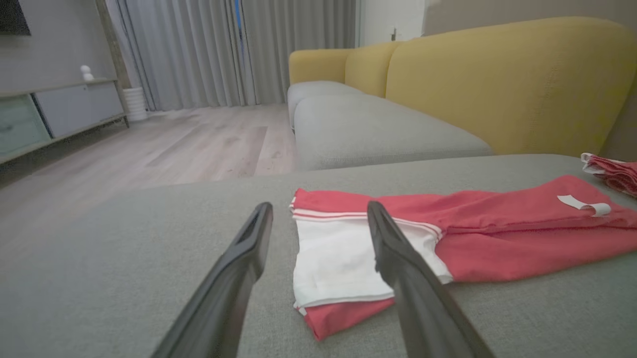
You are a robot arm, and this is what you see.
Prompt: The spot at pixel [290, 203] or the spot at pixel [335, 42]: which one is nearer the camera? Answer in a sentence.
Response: I'd say the spot at pixel [290, 203].

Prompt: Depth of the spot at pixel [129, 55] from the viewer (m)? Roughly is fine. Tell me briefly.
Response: Around 3.0 metres.

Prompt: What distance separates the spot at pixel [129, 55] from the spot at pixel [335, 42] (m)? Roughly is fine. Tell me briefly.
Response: Around 2.7 metres.

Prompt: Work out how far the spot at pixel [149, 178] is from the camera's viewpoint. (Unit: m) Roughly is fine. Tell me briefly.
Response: 1.3 metres, roughly.

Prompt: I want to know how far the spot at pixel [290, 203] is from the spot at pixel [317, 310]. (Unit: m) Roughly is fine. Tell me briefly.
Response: 0.2 metres

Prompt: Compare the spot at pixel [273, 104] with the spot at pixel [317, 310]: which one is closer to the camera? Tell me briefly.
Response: The spot at pixel [317, 310], I think.

